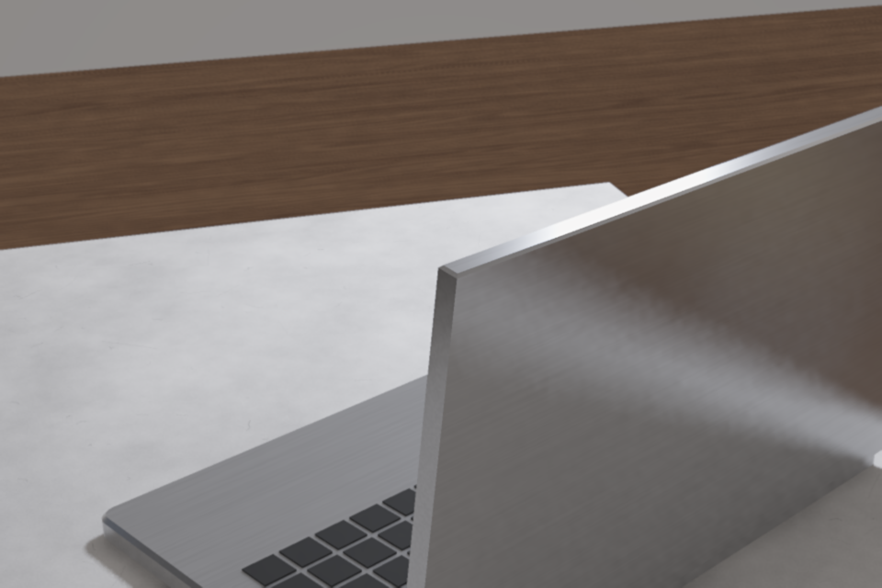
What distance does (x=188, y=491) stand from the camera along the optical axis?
65.1 centimetres

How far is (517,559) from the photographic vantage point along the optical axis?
49.4 centimetres

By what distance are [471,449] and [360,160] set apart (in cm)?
346.4

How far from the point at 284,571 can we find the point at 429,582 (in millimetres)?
143

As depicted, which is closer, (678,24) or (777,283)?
(777,283)

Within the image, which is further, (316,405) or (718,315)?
(316,405)

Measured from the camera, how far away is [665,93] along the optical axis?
4.458 metres

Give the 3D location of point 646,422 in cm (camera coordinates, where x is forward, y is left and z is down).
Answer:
(51.6, -7.3, 4.6)

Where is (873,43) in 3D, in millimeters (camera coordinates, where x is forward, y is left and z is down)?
(5014, -1502, -870)

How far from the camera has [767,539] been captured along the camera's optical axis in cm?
63.0

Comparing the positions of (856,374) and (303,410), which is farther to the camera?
(303,410)

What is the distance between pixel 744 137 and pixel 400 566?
3.581 metres

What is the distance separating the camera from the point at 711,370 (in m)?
0.533

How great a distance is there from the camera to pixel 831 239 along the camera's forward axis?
556 millimetres

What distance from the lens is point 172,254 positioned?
95.4 cm

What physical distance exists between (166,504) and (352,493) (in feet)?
0.270

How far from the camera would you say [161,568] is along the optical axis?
60.1cm

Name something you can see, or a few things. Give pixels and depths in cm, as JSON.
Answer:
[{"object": "laptop", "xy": [582, 401], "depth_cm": 48.0}]
